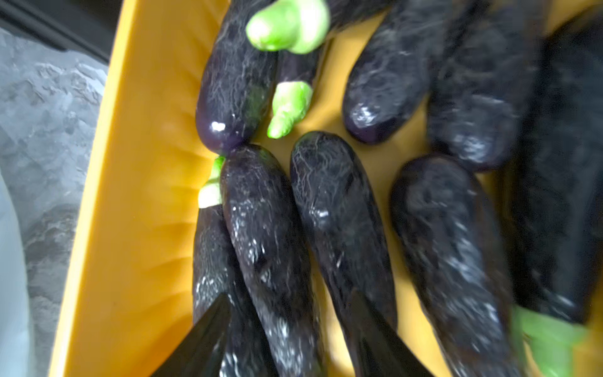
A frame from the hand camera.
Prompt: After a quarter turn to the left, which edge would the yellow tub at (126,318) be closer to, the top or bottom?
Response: bottom

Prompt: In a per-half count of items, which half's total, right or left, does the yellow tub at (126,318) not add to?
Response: right

